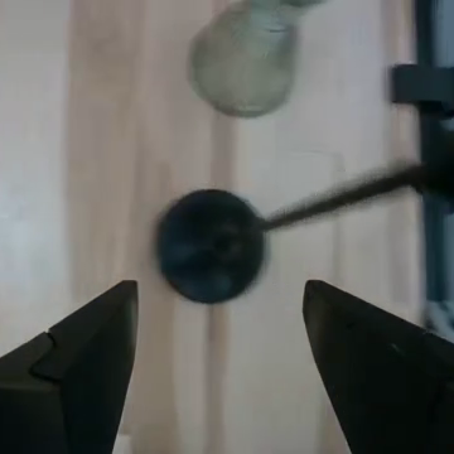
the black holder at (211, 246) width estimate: 0.070 meters.
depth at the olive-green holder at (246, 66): 0.245 meters.
